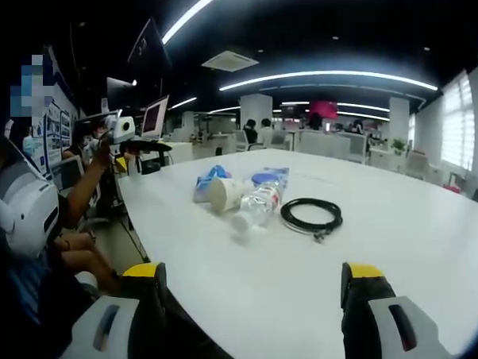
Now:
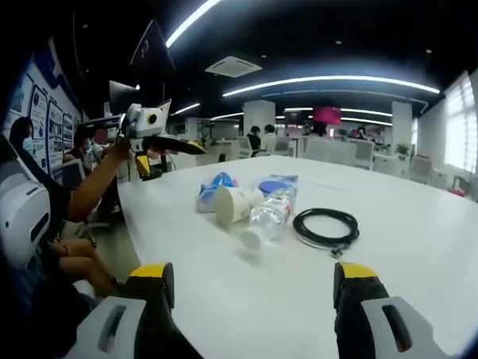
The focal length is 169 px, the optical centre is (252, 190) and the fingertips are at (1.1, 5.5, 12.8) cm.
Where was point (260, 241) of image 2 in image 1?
[248, 226]
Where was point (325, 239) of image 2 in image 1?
[309, 225]
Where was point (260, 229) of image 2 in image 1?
[249, 216]
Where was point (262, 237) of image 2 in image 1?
[251, 223]
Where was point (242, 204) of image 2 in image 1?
[234, 194]
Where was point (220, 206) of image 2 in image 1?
[214, 196]
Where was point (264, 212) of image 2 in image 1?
[253, 200]
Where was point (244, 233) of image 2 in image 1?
[235, 219]
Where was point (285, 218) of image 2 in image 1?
[273, 206]
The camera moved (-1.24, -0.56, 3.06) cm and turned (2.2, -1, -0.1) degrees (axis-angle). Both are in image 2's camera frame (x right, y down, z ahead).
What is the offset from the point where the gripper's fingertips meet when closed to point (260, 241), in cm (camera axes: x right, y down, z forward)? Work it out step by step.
Same point in image 1: (248, 226)
Lens distortion: small
Without the rotation = (248, 226) rotated by (-2.2, 1, 0.1) degrees = (251, 233)
Shift in x = 251 − 260 = -9 px, too small to triangulate
Estimated depth ≈ 21.7 cm
Right of the camera ≈ 1.0 cm
Down from the camera ≈ 6.8 cm
From the fingertips = (right, down, depth) − fingertips = (1.0, 6.8, 21.7) − (1.1, 5.5, 12.8) = (-0.1, 1.3, 8.9) cm
Would closing now pinch that exact spot? no
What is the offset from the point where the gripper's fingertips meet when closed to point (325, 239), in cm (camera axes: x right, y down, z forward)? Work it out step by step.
Same point in image 1: (309, 225)
Lens distortion: too large to triangulate
Estimated depth ≈ 24.9 cm
Right of the camera ≈ 11.8 cm
Down from the camera ≈ 8.0 cm
From the fingertips = (right, down, depth) − fingertips = (11.8, 8.0, 24.9) − (1.1, 5.5, 12.8) = (10.7, 2.5, 12.1) cm
Would closing now pinch that exact spot? no
